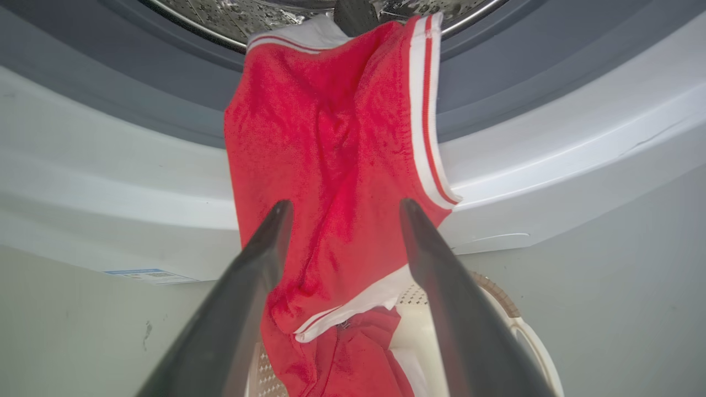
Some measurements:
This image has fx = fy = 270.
Q: Work out how far the point at <60, 288> is from the camera's viewpoint.
A: 43.4 cm
Q: What is the depth value of the point at <266, 231>?
A: 9.0 cm
Q: depth of the point at <143, 313>
A: 41.9 cm
Q: Which one is closer to the lens, the point at <489, 216> or the point at <391, 121>, in this image?
A: The point at <391, 121>
Q: Distance from camera: which is greater, the point at <634, 351> or the point at <252, 260>?
A: The point at <634, 351>
Q: How far is the point at <60, 288> to the point at <391, 121>?
A: 62.1 cm
